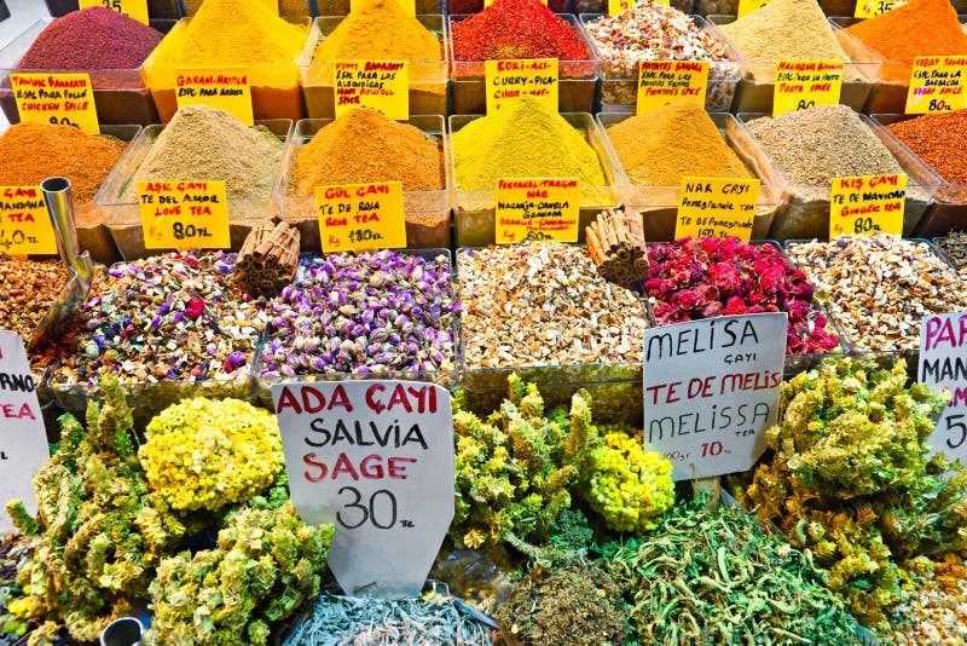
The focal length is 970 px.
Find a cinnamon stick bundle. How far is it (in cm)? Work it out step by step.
Pixel: (619, 248)
Opposite edges: (604, 212), (638, 292)
Apparent size = √((638 - 604)² + (292 - 212)²) = 87 px
True size ≈ 12.0 cm
Distance = focal length × true size / apparent size = 970 × 12.0 / 87 = 133.8 cm
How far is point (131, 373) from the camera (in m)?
1.204
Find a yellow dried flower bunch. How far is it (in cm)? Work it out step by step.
Pixel: (212, 453)
Opposite edges: (142, 461), (281, 444)
Apparent size = √((281 - 142)² + (461 - 444)²) = 140 px
True size ≈ 15.4 cm
Distance = focal length × true size / apparent size = 970 × 15.4 / 140 = 106.7 cm
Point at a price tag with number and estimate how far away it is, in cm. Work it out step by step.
Pixel: (371, 477)
Opposite edges: (342, 382), (410, 595)
Apparent size = √((410 - 342)² + (595 - 382)²) = 224 px
True size ≈ 23.4 cm
Distance = focal length × true size / apparent size = 970 × 23.4 / 224 = 101.3 cm
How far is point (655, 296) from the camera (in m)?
1.344
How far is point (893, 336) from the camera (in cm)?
128.7
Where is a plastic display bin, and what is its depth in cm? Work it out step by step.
Pixel: (420, 375)
Opposite edges: (255, 387), (458, 327)
Apparent size = √((458 - 255)² + (387 - 327)²) = 212 px
True size ≈ 26.3 cm
Distance = focal length × true size / apparent size = 970 × 26.3 / 212 = 120.3 cm
